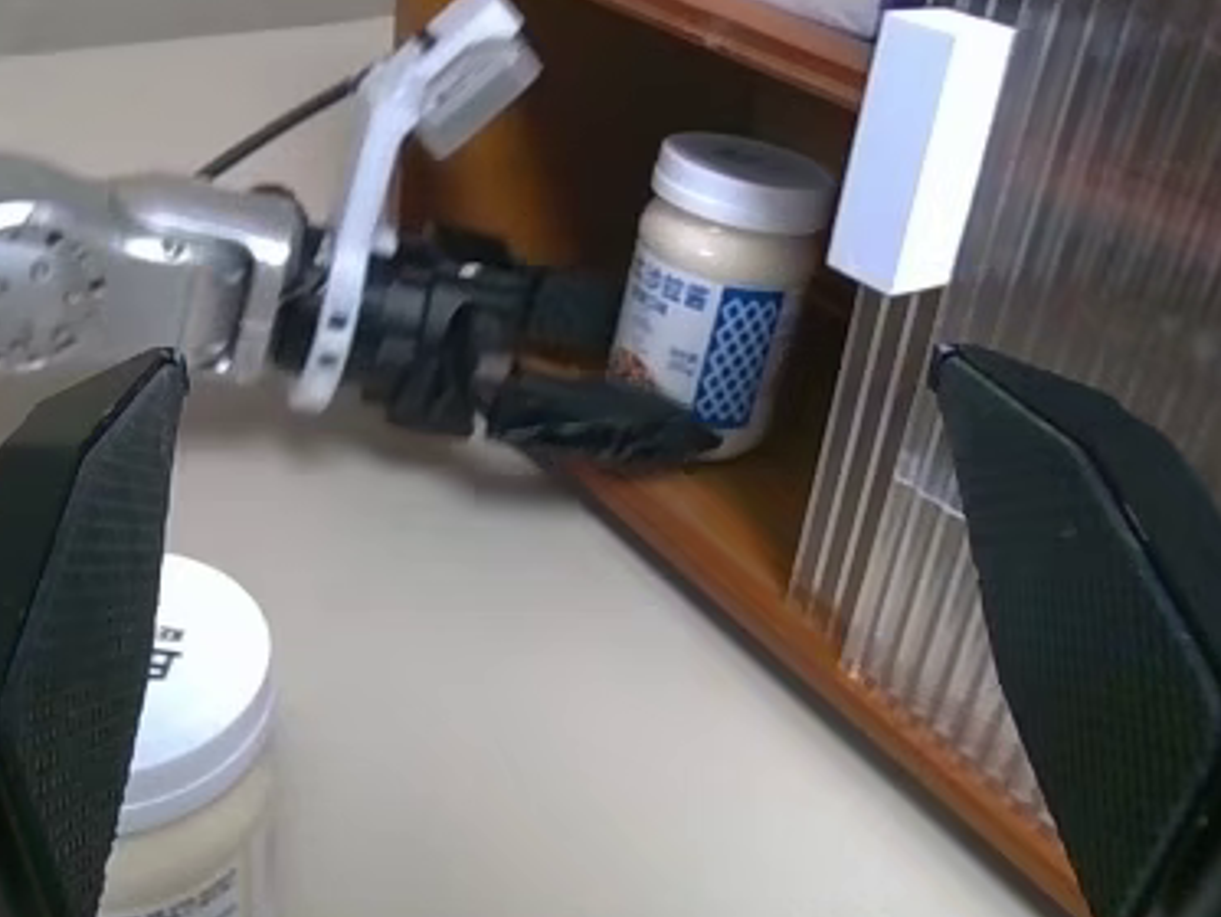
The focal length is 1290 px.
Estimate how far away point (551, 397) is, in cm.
37.8
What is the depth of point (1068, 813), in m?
0.082
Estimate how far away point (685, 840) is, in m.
0.306
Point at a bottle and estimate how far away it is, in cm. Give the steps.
Pixel: (741, 211)
Endpoints: (633, 271), (797, 317)
Size in pixels = √((797 − 633)² + (317 − 271)²) = 170 px
Physical size ≈ 5.1 cm
Distance from the camera = focal length × physical size ÷ size in pixels = 1290 × 5.1 ÷ 170 = 38.7 cm
